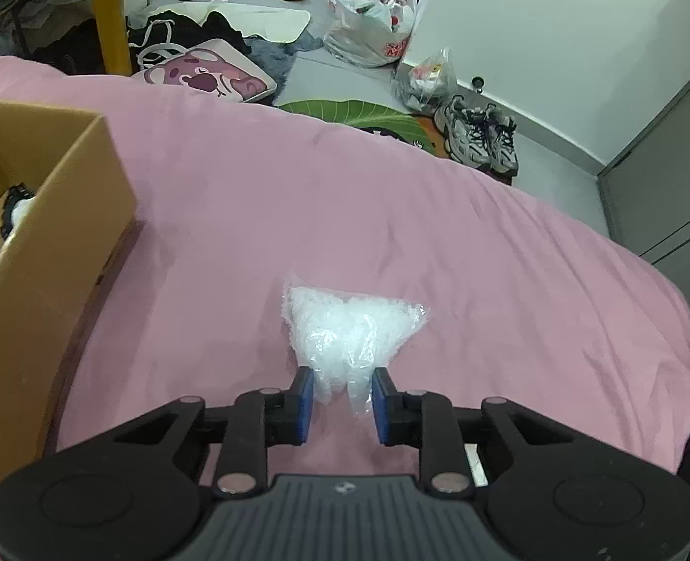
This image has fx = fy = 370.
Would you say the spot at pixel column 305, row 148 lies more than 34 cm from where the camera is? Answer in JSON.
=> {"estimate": false}
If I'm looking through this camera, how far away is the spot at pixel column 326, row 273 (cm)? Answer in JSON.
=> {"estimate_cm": 22.6}
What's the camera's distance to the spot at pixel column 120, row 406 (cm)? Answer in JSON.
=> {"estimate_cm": 16.3}
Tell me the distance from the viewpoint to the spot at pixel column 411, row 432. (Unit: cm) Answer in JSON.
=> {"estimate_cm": 9.9}
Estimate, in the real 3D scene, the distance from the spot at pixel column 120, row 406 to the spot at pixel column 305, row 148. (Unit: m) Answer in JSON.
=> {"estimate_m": 0.218}
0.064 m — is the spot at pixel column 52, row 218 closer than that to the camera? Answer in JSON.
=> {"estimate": false}
